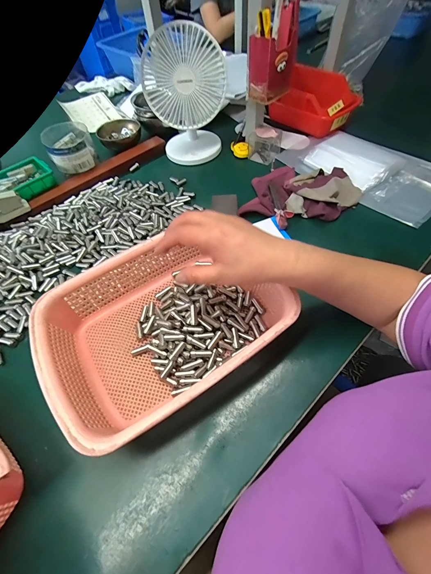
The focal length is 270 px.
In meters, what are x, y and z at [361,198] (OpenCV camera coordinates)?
(0.276, -0.167, 0.511)

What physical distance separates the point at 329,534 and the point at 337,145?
631 mm

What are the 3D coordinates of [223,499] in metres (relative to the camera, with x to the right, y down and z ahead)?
(0.008, 0.220, 0.281)

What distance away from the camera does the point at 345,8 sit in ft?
1.984

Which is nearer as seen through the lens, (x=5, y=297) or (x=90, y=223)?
(x=5, y=297)

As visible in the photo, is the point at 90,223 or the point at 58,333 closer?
the point at 58,333

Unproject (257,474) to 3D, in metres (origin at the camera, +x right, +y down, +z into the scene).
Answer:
(0.045, 0.200, 0.289)

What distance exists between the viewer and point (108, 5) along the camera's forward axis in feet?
6.092

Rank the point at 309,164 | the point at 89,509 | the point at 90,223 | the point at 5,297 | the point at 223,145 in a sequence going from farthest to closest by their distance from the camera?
the point at 223,145
the point at 309,164
the point at 90,223
the point at 5,297
the point at 89,509

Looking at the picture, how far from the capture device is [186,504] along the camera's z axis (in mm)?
280

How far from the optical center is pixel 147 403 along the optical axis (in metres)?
0.335

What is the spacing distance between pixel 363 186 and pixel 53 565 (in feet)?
2.266

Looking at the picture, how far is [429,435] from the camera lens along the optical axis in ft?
0.662

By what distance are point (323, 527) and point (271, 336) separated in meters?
0.159

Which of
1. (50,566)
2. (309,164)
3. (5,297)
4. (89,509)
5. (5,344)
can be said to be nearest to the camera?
(50,566)

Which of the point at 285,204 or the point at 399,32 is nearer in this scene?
the point at 285,204

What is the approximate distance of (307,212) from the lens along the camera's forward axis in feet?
1.654

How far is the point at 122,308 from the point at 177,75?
1.469ft

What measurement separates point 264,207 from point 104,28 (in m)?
2.347

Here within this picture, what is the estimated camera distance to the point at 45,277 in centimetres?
45.6

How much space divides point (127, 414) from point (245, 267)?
8.97 inches

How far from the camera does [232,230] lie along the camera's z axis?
0.892 ft

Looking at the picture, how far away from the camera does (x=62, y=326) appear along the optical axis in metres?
0.356
